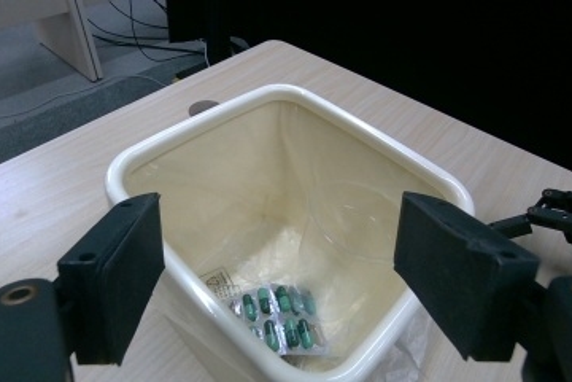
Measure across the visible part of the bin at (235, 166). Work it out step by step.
Physical size ≈ 15.9 cm
Opposite edges: (126, 150), (408, 322)
Apparent size = √((408 - 126)² + (322 - 150)²) = 330 px
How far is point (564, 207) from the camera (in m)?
0.320
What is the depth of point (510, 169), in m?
0.436
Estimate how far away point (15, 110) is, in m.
1.490
